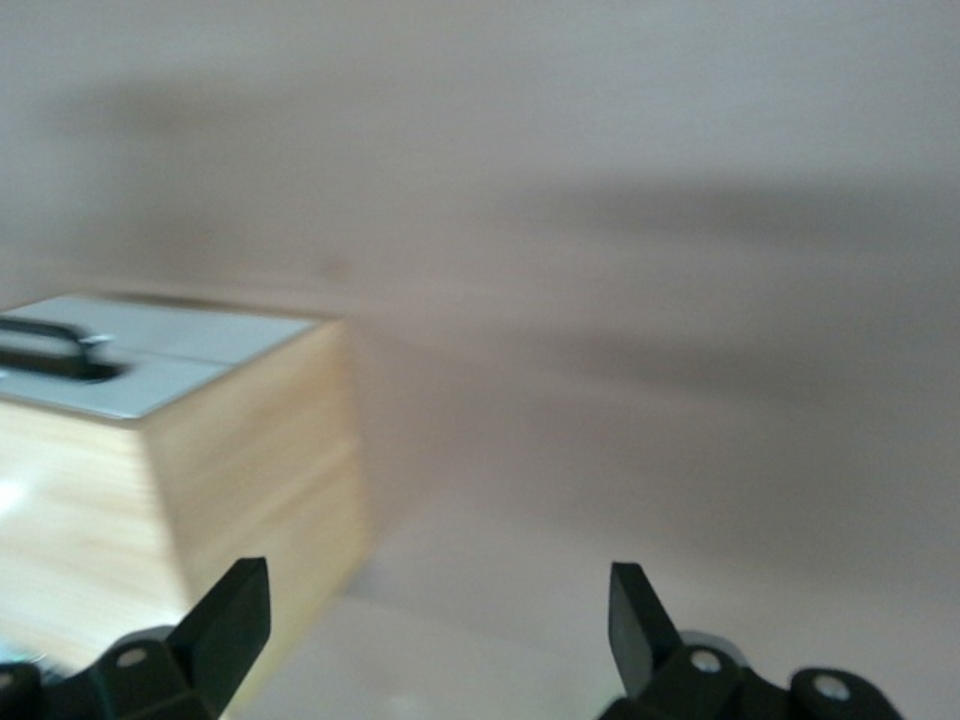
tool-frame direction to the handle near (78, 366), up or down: Up
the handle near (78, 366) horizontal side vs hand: Left
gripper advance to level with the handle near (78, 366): 22.9cm
